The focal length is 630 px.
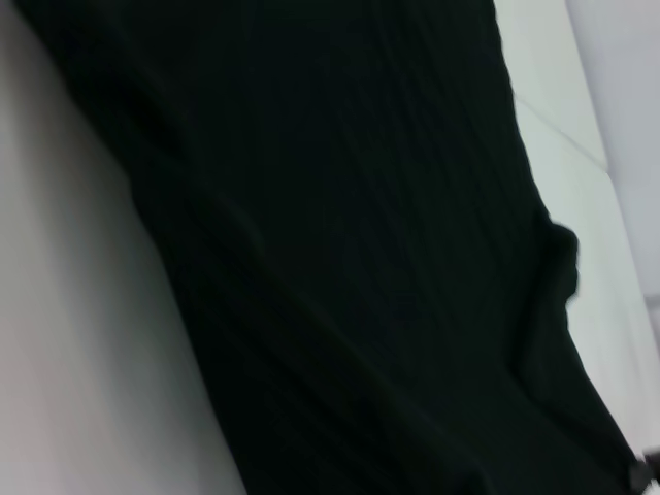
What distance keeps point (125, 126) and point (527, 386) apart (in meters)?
0.338

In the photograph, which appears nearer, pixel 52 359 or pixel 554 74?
pixel 52 359

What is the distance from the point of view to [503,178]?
531 millimetres

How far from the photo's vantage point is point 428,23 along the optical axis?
0.496 m

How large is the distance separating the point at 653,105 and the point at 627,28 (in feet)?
0.418

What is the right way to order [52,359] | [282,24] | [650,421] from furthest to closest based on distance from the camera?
[650,421] > [282,24] > [52,359]

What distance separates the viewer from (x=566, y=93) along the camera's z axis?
839 mm

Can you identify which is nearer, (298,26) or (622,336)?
(298,26)

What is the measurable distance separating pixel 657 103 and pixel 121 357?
904mm

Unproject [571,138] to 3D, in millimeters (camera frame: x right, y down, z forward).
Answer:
(311, -141, 793)

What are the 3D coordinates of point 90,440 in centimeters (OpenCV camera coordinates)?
(-7.4, 6.0, 20.1)

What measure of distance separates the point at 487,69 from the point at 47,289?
1.584 feet

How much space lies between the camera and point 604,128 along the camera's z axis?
3.092ft

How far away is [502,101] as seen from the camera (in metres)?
0.590

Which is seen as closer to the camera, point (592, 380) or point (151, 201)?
point (151, 201)

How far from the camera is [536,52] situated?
76.5 cm

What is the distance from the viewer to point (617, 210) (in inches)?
35.44

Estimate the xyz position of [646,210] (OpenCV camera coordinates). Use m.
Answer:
(0.456, -0.057, 0.895)

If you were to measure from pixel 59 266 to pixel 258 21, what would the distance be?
16.9cm

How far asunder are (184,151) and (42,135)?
0.051 metres

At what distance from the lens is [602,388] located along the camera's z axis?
1.993 ft

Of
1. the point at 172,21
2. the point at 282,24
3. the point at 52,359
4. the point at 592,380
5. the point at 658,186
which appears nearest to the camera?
the point at 52,359

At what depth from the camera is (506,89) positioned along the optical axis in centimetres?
60.7
